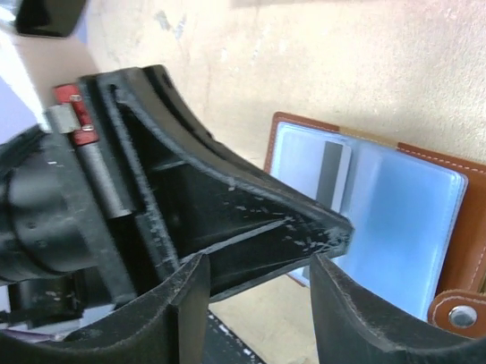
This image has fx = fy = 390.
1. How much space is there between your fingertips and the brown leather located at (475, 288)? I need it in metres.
It's 0.088 metres.
